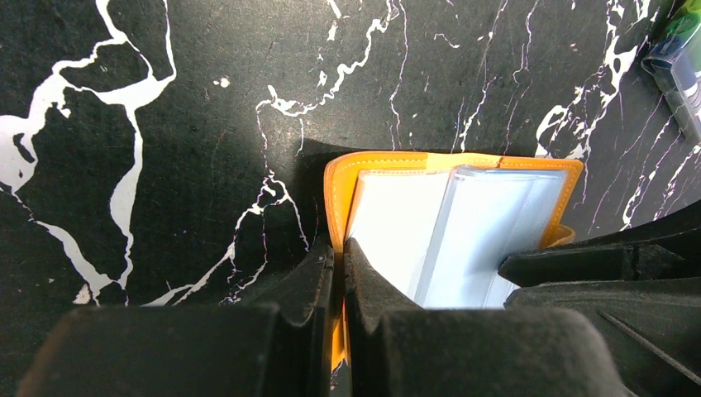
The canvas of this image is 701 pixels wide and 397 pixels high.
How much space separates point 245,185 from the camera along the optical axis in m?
0.124

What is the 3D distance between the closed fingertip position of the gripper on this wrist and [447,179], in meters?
0.057

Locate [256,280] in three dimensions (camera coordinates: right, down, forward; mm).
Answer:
(-35, 32, 144)

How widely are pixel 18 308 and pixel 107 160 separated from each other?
55 mm

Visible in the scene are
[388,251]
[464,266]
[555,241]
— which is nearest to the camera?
[388,251]

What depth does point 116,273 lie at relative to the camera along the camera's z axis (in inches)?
4.61

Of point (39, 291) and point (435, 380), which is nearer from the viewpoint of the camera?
point (435, 380)

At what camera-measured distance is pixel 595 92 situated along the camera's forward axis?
0.189 metres

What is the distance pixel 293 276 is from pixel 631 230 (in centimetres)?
17.3

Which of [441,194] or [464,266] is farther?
[464,266]

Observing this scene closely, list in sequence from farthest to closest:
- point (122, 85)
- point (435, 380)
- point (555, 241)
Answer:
1. point (555, 241)
2. point (122, 85)
3. point (435, 380)

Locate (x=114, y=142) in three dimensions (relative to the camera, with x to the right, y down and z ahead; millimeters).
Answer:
(-65, -17, 101)

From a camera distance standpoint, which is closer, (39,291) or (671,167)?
(39,291)

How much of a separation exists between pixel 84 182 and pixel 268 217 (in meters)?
0.058

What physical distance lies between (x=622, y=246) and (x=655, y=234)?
0.015m

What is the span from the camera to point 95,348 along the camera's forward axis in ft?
0.101

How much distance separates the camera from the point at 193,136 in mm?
109

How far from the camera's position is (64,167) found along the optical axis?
0.321 feet

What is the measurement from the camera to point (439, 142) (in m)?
0.155

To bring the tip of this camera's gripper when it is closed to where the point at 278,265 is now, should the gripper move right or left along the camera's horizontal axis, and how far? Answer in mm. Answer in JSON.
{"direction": "left", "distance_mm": 24}

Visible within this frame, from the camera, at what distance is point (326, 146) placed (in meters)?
0.132

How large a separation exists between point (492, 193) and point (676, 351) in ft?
0.308

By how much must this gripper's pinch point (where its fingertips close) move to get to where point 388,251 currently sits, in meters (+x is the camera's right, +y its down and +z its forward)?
(0.022, 0.004, 0.008)

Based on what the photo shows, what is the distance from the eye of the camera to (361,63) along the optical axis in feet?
0.405

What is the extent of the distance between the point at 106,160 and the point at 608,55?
0.227 metres

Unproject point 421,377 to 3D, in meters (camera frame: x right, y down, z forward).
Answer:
(0.006, 0.015, 0.030)

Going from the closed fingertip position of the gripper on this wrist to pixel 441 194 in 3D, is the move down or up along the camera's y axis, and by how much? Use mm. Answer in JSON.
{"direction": "up", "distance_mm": 21}
